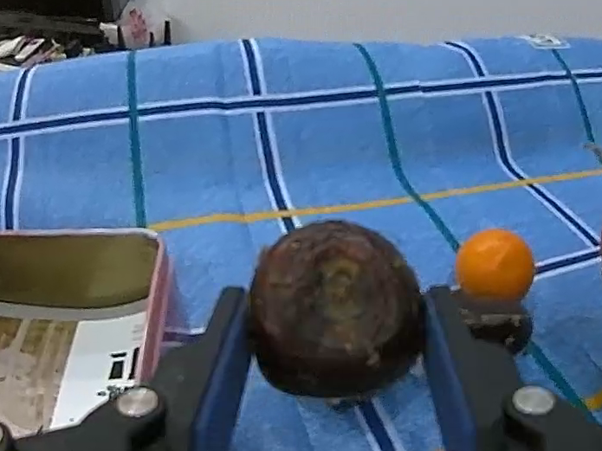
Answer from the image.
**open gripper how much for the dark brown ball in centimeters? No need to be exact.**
4 centimetres

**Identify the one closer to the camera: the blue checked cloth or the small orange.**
the small orange

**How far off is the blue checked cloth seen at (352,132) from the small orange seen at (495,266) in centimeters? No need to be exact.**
14 centimetres

